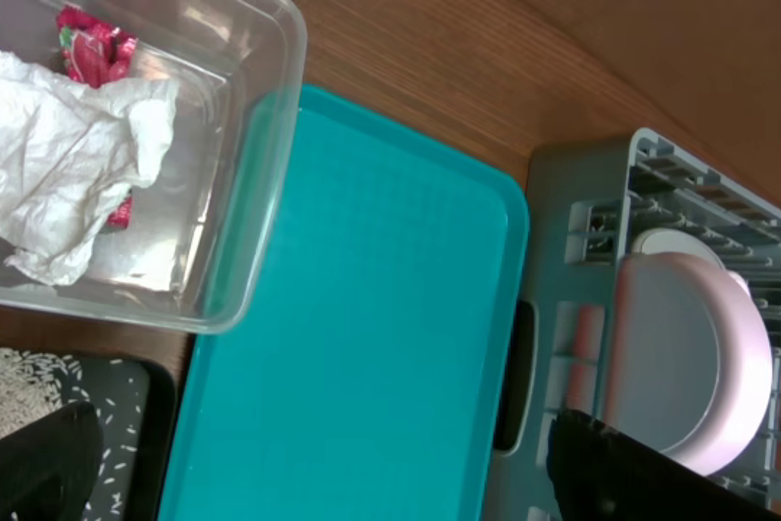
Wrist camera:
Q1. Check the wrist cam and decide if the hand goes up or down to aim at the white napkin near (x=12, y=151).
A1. up

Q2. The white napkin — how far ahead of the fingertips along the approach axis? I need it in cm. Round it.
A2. 17

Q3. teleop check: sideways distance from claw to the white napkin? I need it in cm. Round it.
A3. 16 left

